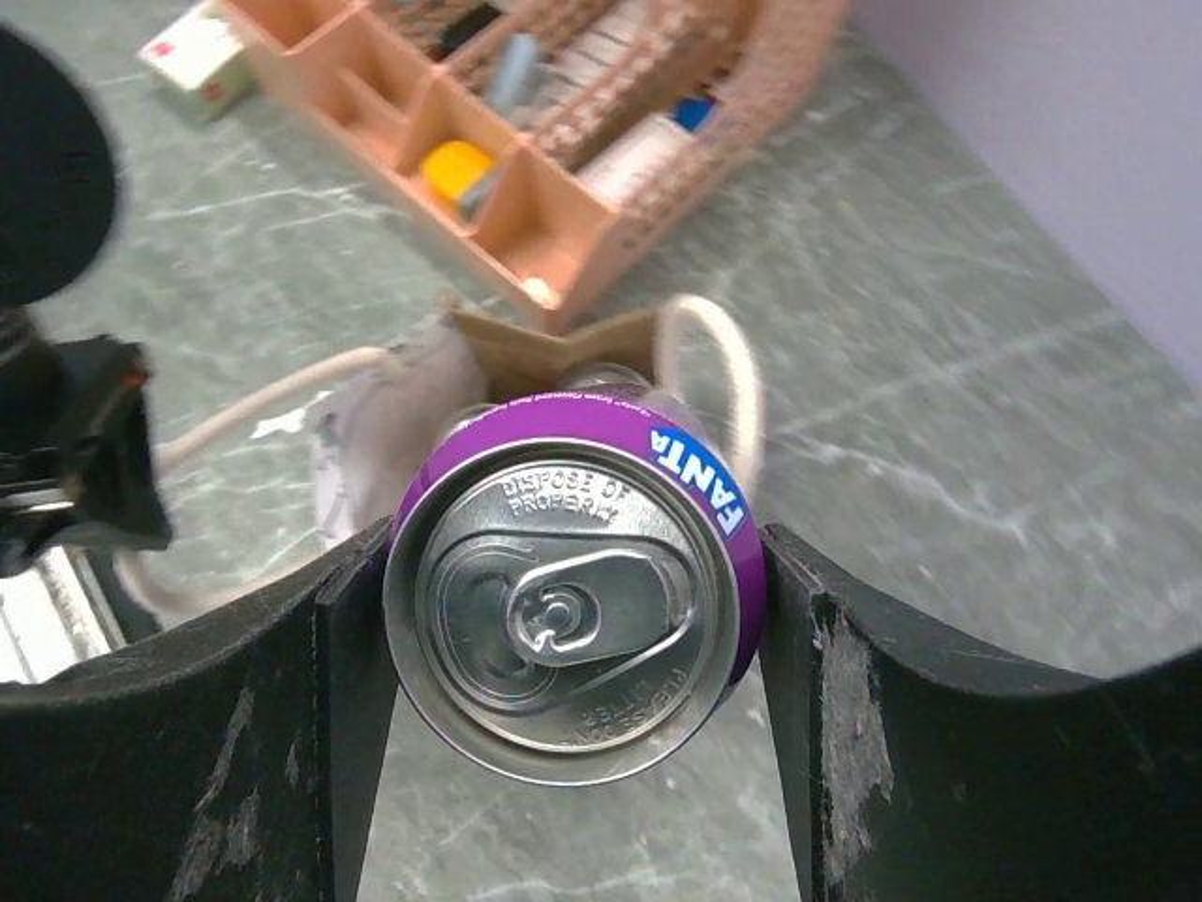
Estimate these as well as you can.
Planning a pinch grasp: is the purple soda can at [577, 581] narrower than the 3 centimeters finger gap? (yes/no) no
